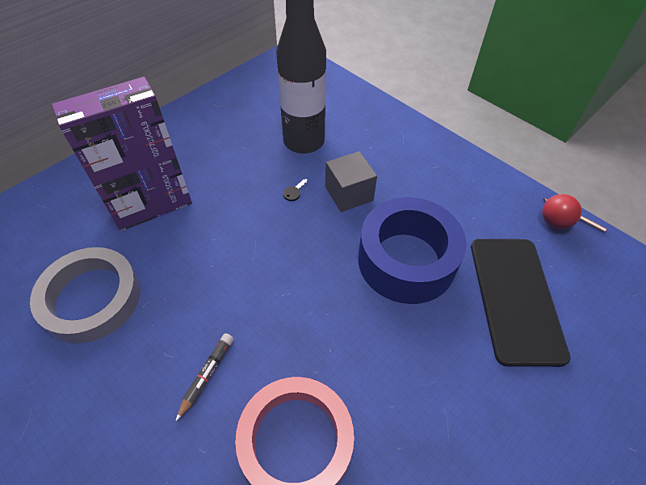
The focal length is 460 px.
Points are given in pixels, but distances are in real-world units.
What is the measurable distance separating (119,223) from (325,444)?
1.143 feet

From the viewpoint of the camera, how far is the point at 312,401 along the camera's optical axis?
443 millimetres

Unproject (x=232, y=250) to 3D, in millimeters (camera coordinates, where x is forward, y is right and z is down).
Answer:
(550, -107, 10)

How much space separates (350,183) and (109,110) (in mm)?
267

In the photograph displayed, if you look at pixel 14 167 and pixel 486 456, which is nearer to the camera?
pixel 486 456

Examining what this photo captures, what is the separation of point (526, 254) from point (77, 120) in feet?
1.64

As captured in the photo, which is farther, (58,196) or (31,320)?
(58,196)

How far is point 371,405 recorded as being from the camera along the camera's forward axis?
44.7 cm

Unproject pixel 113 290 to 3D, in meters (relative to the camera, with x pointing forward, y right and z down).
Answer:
(0.517, -0.235, 0.054)

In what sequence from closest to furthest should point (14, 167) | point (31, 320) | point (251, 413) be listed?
point (251, 413)
point (31, 320)
point (14, 167)

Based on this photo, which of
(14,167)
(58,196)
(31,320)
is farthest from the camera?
(14,167)

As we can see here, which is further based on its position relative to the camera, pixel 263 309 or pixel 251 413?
pixel 263 309

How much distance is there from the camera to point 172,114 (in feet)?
2.27

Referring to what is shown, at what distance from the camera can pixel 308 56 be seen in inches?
20.83

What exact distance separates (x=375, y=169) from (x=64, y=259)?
15.63 inches

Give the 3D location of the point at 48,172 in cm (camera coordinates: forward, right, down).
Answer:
(62.0, -36.9, -9.4)

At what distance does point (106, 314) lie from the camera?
0.47 m

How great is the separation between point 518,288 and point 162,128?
42.5 cm

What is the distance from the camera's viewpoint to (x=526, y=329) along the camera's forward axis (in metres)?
0.49

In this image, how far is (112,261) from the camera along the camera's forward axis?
1.677ft

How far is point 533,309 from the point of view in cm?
50.0

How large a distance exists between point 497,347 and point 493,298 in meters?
0.06

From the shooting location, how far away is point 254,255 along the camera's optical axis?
546 millimetres
